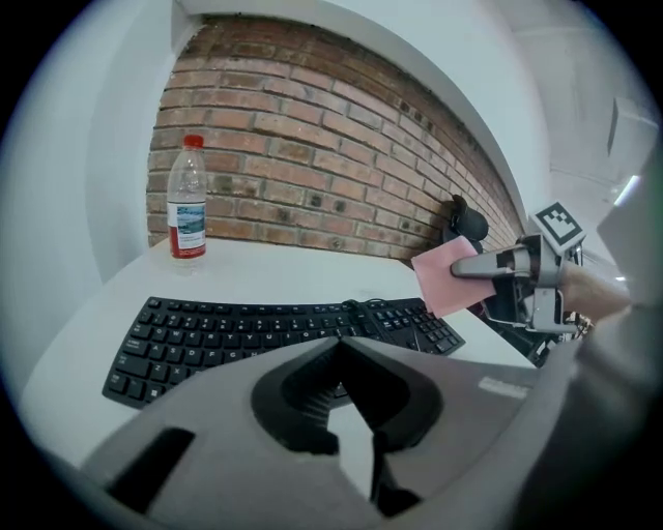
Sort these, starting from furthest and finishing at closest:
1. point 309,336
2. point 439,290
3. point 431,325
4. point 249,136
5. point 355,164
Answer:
point 355,164, point 249,136, point 431,325, point 439,290, point 309,336

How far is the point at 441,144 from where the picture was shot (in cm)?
47.9

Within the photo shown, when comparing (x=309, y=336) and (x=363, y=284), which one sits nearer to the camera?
(x=309, y=336)

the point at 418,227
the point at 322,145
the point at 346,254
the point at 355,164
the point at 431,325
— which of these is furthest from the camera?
the point at 418,227

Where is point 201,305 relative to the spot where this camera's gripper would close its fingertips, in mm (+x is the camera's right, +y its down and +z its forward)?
(-161, -5, 33)

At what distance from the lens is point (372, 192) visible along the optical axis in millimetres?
480

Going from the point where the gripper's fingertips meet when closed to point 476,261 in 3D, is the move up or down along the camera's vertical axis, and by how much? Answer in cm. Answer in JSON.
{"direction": "up", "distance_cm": 5.6}

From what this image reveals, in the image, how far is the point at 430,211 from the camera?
1.961ft

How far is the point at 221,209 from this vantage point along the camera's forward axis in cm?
35.7

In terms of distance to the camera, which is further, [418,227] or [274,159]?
[418,227]

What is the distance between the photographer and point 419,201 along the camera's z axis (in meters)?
0.56

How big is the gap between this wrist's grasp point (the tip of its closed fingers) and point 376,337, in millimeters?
88

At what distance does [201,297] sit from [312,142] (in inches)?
17.37

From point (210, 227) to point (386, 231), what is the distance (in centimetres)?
57.7

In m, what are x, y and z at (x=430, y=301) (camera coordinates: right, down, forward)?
(0.136, 0.056, 0.204)

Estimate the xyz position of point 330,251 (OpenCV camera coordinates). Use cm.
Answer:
(-1.8, -4.2, 52.1)

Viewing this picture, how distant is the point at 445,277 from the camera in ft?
0.66

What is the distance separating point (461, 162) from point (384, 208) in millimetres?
513

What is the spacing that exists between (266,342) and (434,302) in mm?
219

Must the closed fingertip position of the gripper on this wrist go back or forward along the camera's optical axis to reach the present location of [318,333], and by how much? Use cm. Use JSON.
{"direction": "forward", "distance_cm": 5.4}

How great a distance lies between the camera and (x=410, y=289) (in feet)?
1.29

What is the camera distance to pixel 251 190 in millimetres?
366

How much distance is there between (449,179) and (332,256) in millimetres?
634

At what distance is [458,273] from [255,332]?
262 mm

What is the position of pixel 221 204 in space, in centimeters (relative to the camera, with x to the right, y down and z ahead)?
(-31.0, -16.0, 35.1)

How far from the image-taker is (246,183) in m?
0.35

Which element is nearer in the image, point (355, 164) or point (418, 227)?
point (355, 164)
